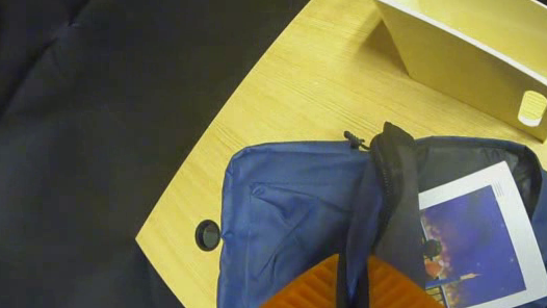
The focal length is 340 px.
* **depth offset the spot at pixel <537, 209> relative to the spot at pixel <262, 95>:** -30 cm
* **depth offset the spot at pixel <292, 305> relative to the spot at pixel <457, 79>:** -23 cm
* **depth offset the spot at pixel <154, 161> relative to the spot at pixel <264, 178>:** 16 cm
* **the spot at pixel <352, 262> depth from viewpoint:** 13 cm
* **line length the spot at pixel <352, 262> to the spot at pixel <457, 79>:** 31 cm
